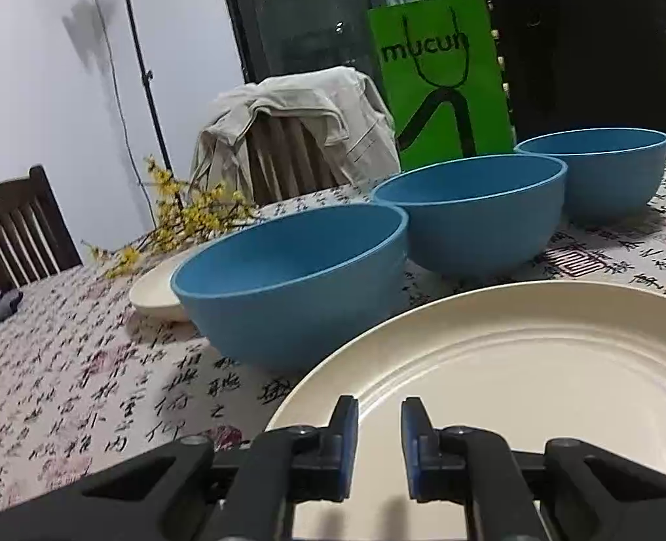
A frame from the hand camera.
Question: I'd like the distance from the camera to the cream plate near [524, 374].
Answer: 20.9 centimeters.

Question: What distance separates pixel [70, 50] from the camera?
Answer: 158.3 centimeters.

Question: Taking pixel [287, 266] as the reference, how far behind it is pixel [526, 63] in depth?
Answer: 26.0 centimeters.

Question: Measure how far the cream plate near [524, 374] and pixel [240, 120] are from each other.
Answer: 128.5 centimeters.

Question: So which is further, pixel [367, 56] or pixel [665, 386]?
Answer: Pixel [367, 56].

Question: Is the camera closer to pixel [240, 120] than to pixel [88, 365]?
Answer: No.

